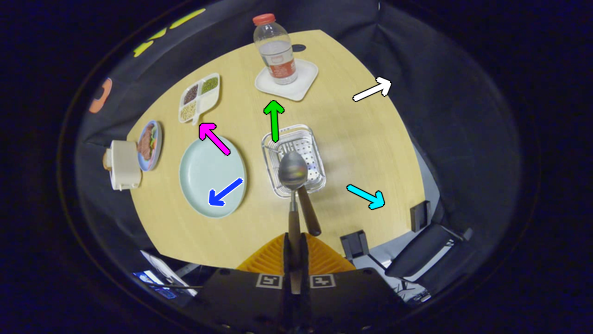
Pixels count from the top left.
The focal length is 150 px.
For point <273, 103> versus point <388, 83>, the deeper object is point <388, 83>.
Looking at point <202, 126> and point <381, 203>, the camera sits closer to point <381, 203>.
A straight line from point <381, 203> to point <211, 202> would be 0.382m long.
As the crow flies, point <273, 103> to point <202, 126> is 0.204m.
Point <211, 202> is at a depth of 0.303m.
